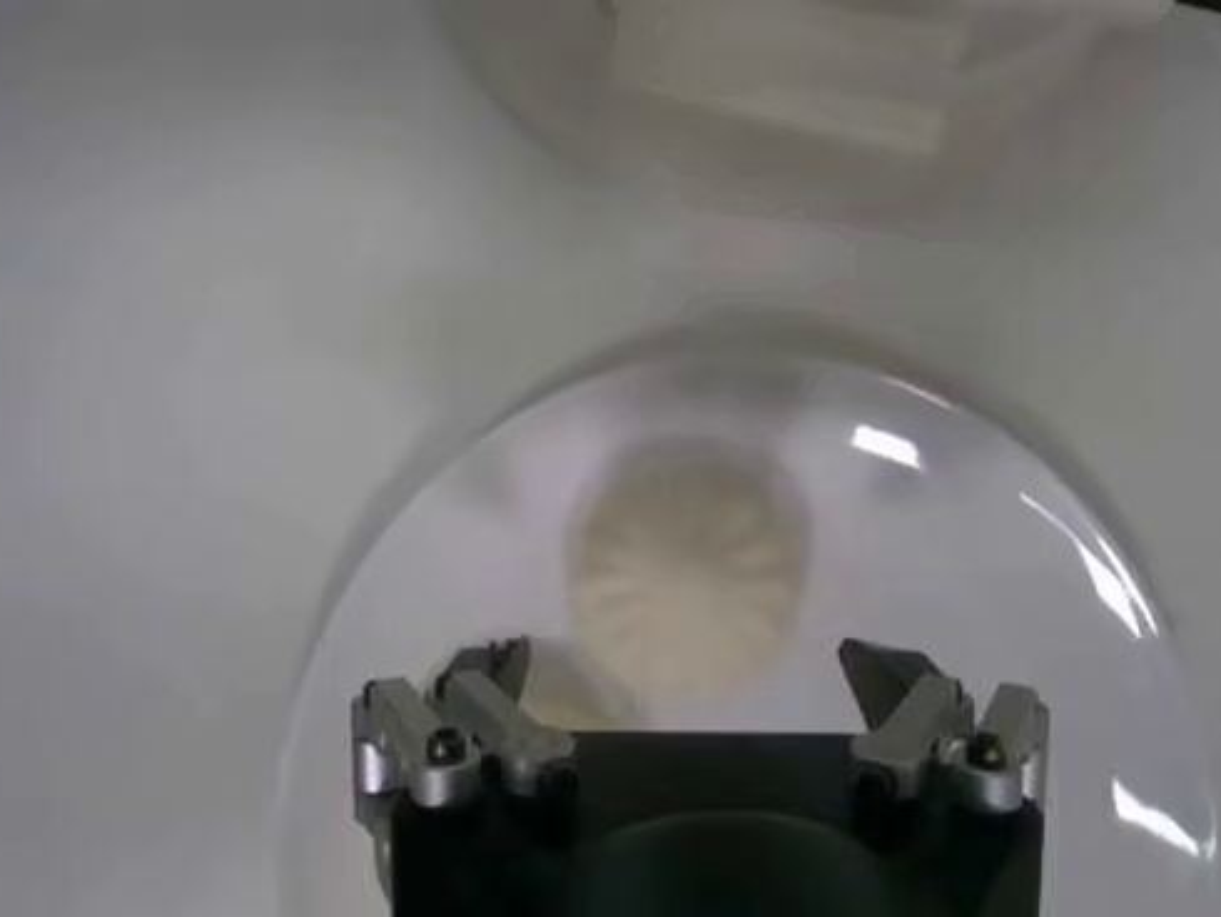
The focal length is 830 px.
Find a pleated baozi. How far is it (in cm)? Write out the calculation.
Location: (688, 571)
Endpoints: (685, 439), (685, 703)
Span in the image = 703 - 439 = 264 px
Real span ≈ 9.3 cm
Depth = focal length * real span / span in the image = 830 * 9.3 / 264 = 29.2 cm
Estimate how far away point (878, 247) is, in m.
0.33
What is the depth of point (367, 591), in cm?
27.0
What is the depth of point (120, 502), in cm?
29.0
